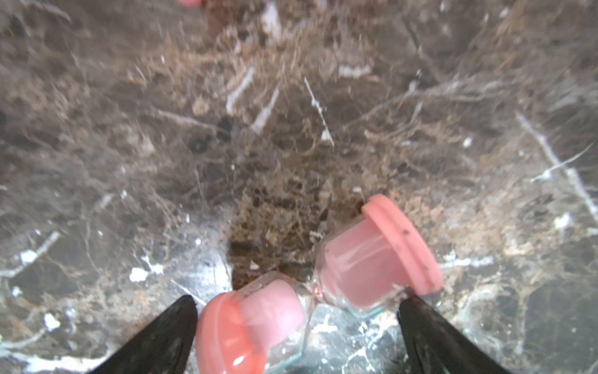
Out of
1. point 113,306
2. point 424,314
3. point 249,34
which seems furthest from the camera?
point 113,306

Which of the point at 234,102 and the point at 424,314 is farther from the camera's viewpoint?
the point at 234,102

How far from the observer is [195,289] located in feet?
0.399

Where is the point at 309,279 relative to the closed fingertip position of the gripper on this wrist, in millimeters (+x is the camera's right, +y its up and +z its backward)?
(6, 1, -25)

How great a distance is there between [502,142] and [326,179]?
0.093m

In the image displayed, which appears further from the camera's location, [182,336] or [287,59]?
[287,59]

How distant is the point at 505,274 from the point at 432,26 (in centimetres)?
13.1

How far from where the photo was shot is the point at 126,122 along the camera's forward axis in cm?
11.0

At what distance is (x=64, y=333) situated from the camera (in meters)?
0.127

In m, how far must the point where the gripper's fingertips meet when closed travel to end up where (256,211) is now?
0.049

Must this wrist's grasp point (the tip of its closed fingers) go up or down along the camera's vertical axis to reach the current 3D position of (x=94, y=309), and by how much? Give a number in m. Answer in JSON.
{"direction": "down", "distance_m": 0.018}

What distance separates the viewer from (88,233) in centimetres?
11.8

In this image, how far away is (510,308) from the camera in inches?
4.77

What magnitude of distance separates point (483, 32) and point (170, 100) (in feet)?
0.521

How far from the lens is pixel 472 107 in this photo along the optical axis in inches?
4.20

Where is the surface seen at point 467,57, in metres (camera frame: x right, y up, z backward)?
(0.084, 0.059, -0.104)

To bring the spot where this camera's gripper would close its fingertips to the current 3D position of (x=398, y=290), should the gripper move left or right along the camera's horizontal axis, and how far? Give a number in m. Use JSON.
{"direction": "right", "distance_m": 0.038}

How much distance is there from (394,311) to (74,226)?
188 mm

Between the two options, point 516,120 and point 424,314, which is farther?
point 516,120

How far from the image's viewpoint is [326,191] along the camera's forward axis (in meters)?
0.113

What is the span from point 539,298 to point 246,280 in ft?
0.553

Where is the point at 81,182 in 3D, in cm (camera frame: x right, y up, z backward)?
(-11.8, 0.2, -11.4)

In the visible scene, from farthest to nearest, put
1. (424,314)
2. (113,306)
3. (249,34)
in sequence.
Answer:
(113,306) → (249,34) → (424,314)

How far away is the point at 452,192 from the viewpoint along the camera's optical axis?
0.369 feet

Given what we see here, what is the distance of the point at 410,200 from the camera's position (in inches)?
4.46

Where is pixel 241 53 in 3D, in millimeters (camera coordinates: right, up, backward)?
(-28, 62, -105)

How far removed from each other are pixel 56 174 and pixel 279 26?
0.140m
